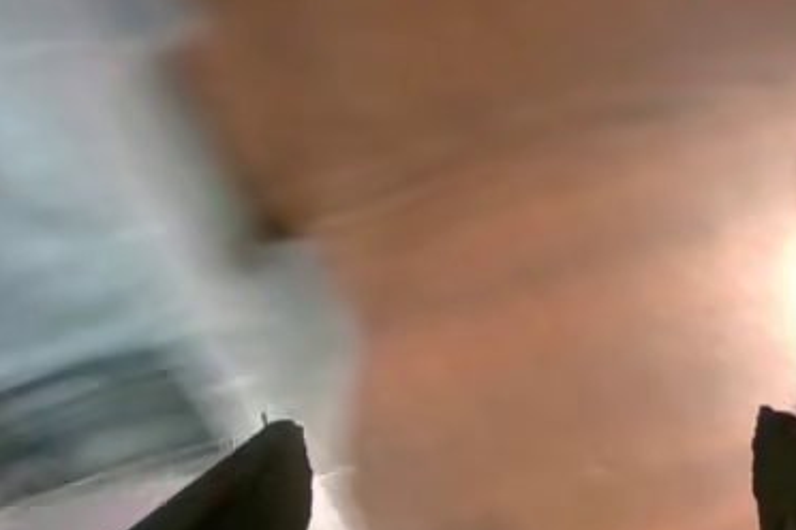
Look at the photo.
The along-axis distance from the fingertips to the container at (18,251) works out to 8.5 inches.
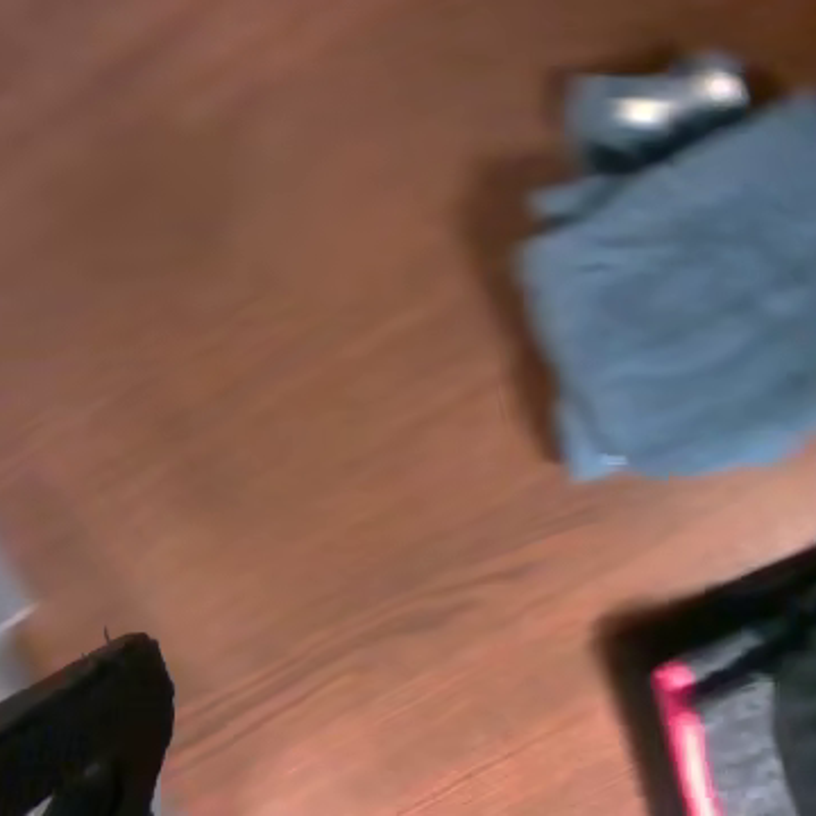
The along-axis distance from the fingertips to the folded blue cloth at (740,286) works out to 9.3 inches.
